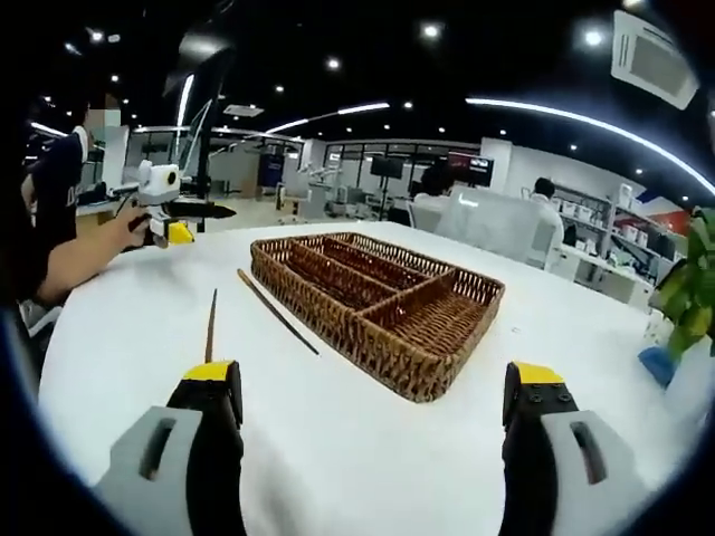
Input: Give the depth of pixel <361, 208> relative to the camera. Answer in a sentence.
Output: The distance from the camera to pixel <361, 208> is 553 cm.
Input: Find the depth of pixel <473, 341>. Answer in a sentence.
Output: The estimated depth of pixel <473, 341> from the camera is 20 cm.
Input: What's the distance from my viewpoint to pixel <307, 203>? Answer in a sentence.
Output: Pixel <307, 203> has a depth from the camera of 461 cm.
Input: Okay, pixel <411, 438> versus pixel <255, 166>: which one's closer to the camera? Answer in a sentence.
Output: Weighing pixel <411, 438> against pixel <255, 166> for camera distance, the nearer is pixel <411, 438>.
Input: Which is closer to where the photo was taken from, pixel <248, 179> or pixel <398, 390>? Answer in a sentence.
Output: Of the two, pixel <248, 179> and pixel <398, 390>, the one nearest the camera is pixel <398, 390>.
Input: Please estimate how far pixel <398, 390> lies from pixel <361, 208>. Answer in a sentence.
Output: Pixel <398, 390> and pixel <361, 208> are 552 cm apart.
